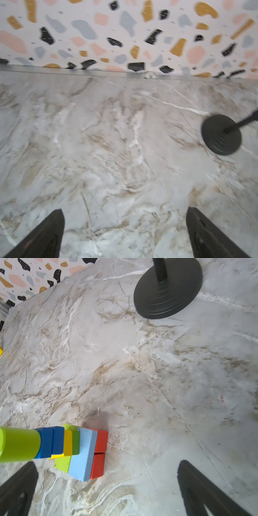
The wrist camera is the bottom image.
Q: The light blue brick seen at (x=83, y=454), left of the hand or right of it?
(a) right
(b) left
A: (b)
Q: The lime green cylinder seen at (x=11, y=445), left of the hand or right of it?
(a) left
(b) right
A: (a)
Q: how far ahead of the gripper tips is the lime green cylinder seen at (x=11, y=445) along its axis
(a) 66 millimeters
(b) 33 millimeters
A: (b)
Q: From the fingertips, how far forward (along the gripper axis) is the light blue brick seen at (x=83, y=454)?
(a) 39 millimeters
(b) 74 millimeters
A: (b)
